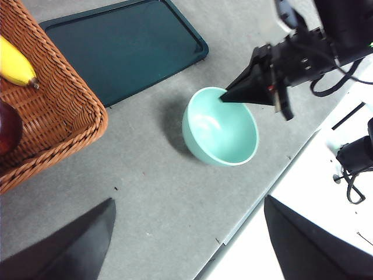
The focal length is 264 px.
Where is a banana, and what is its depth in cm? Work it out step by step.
Position in the image: (17, 63)
Opposite edges: (3, 77), (24, 56)
Apparent size = √((24 − 3)² + (77 − 56)²) = 30 px
True size ≈ 3.5 cm
Distance = focal length × true size ÷ apparent size = 264 × 3.5 ÷ 30 = 30.8 cm
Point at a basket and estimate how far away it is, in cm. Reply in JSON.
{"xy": [57, 122], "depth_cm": 34.7}
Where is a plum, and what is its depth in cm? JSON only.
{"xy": [10, 128], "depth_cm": 27.6}
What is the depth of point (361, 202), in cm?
52.2
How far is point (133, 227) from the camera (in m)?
0.340
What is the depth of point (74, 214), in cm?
31.9
